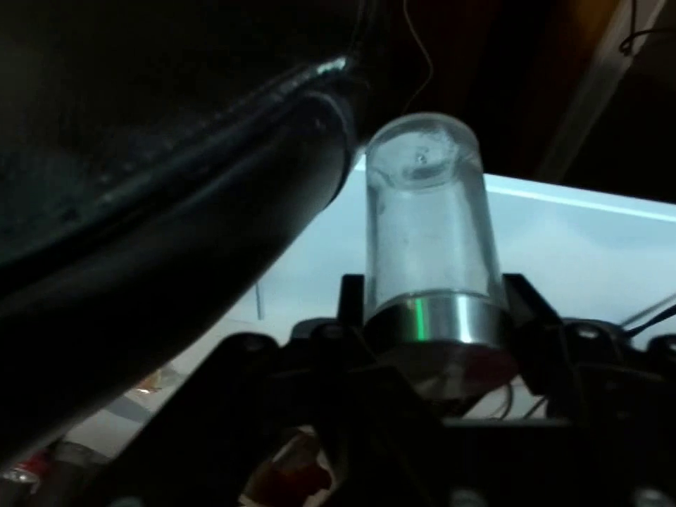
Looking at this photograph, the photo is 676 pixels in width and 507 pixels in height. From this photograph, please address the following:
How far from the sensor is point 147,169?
11.8 cm

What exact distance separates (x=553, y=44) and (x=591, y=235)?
686 mm

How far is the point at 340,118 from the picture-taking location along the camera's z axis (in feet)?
0.565

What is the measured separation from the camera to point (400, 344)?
0.135 m

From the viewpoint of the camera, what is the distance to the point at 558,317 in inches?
5.39

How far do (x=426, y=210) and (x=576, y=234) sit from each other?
22.1 centimetres

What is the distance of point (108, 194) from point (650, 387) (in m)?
0.125

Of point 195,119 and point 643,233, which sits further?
point 643,233

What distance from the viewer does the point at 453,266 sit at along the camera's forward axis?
14.5cm

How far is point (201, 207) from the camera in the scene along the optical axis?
0.417ft

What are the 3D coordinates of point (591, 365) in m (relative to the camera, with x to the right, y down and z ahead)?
(0.052, 0.023, 0.106)

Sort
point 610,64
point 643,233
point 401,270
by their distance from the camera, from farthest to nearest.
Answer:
point 610,64 > point 643,233 > point 401,270

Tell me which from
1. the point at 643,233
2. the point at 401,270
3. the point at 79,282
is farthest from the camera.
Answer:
the point at 643,233

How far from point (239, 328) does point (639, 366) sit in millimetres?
391

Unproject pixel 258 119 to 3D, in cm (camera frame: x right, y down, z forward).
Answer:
(-2.2, -3.7, 14.3)

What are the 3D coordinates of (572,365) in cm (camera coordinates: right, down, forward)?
(4.8, 2.3, 10.7)

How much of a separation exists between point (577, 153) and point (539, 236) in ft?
2.239

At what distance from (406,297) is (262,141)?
2.30 inches

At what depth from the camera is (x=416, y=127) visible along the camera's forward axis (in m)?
0.183

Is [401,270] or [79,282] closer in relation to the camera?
[79,282]

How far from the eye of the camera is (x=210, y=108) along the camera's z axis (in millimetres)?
137

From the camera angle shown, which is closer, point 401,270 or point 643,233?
point 401,270

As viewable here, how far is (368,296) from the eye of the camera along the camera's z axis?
0.502 ft
